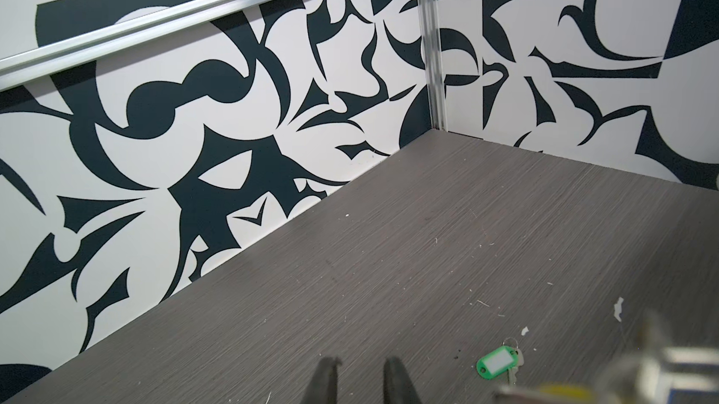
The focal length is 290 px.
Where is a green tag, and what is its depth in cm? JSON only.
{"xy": [503, 359], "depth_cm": 33.3}
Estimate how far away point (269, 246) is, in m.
0.635
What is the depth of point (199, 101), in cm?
54.2
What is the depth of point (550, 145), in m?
0.677
